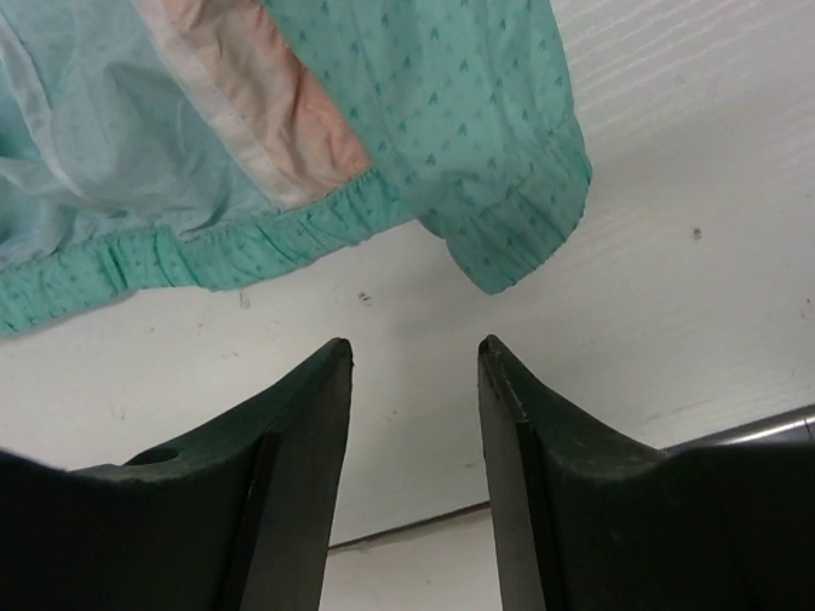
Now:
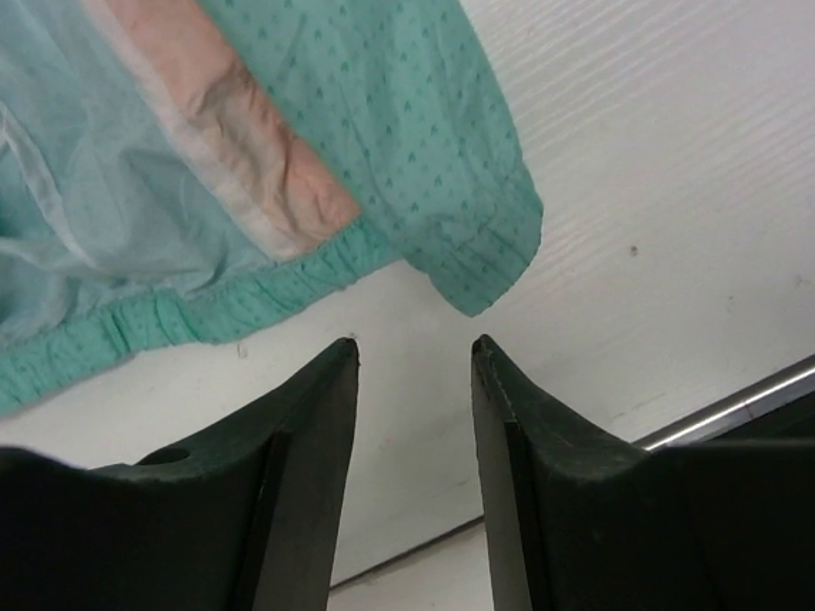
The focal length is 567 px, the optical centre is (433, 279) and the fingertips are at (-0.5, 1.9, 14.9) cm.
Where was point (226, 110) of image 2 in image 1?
[227, 26]
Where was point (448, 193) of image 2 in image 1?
[473, 146]
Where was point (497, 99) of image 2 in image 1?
[550, 34]
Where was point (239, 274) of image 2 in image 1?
[240, 217]
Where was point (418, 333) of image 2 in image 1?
[434, 303]
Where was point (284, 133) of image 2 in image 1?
[294, 59]
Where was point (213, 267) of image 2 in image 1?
[211, 207]
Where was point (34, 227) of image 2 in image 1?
[28, 146]
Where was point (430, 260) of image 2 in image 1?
[447, 224]
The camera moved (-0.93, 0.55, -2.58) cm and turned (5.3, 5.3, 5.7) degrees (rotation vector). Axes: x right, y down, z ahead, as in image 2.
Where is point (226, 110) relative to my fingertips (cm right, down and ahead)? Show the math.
Same point in image 1: (227, 26)
Lens distortion: small
With the camera's turn undone = (227, 26) rotated by (-5.3, -5.3, -5.7) degrees = (152, 102)
Shift in x = 152 − 226 = -74 px
Pixels from centre = 152 − 433 = -281 px
Depth = (focal length × move right − pixels from centre × move ahead) / shift = (567 × (-0.93) − (-281) × (-2.58)) / (-74) = (-527.31 − 724.98) / (-74) = -1252.29 / (-74) = 16.9 cm
Right of the camera = (x − centre x) × depth / focal length = (226 − 433) × 16.9 / 567 = -6.2 cm
Down from the camera = (y − centre y) × depth / focal length = (110 − 279) × 16.9 / 567 = -5.0 cm
From the fingertips = (right, down, depth) − fingertips = (-6.2, -5.0, 16.9) − (-0.5, 1.9, 14.9) = (-5.7, -6.9, 2.0) cm
Between the fingers? no
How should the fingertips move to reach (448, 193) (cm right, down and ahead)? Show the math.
Same point in image 1: (473, 146)
Lens distortion: small
With the camera's turn undone = (473, 146) rotated by (-5.3, -5.3, -5.7) degrees = (410, 200)
Shift in x = 410 − 448 = -38 px
Pixels from centre = 410 − 433 = -23 px
Depth = (focal length × move right − pixels from centre × move ahead) / shift = (567 × (-0.93) − (-23) × (-2.58)) / (-38) = (-527.31 − 59.34) / (-38) = -586.65 / (-38) = 15.4 cm
Right of the camera = (x − centre x) × depth / focal length = (448 − 433) × 15.4 / 567 = 0.4 cm
Down from the camera = (y − centre y) × depth / focal length = (193 − 279) × 15.4 / 567 = -2.3 cm
From the fingertips = (right, down, depth) − fingertips = (0.4, -2.3, 15.4) − (-0.5, 1.9, 14.9) = (0.9, -4.2, 0.5) cm
Between the fingers? no
